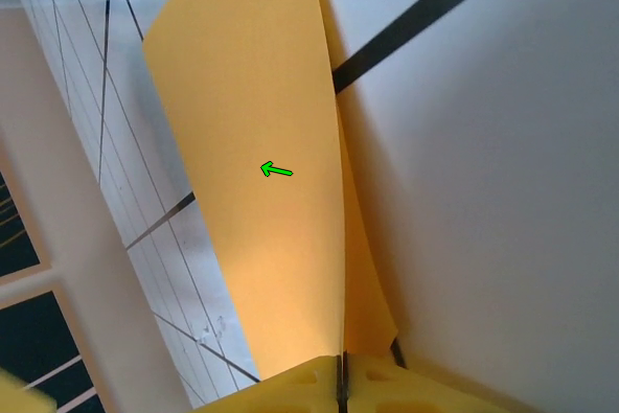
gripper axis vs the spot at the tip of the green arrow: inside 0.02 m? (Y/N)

N.

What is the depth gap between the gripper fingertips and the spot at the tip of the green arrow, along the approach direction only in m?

0.038 m.

